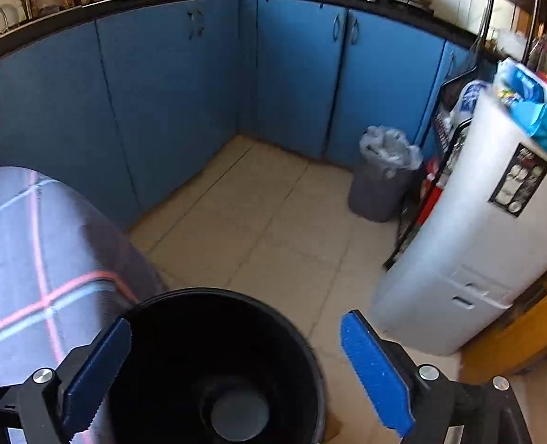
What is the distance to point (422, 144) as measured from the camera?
101.0 centimetres

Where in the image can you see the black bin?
(301,391)

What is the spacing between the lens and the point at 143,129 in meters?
0.817

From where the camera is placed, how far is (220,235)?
101.3cm

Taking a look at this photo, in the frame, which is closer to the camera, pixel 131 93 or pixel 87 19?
pixel 87 19

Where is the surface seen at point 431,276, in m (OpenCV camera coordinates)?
(0.386, 0.124, 0.615)

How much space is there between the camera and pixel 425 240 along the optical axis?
0.639 metres

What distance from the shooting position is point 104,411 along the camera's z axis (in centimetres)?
12.7

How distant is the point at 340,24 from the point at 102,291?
112.4 centimetres

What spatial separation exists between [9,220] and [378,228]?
1.159 meters

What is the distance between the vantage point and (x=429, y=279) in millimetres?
623

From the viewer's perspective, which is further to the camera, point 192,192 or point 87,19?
point 192,192

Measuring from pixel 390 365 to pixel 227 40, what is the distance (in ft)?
4.078

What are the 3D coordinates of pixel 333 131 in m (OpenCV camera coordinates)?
(0.274, -0.402, 1.229)

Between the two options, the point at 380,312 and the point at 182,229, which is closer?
the point at 380,312

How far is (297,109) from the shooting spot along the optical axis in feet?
4.019

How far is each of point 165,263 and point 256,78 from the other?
2.940 ft

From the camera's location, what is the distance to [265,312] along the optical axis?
0.262 meters
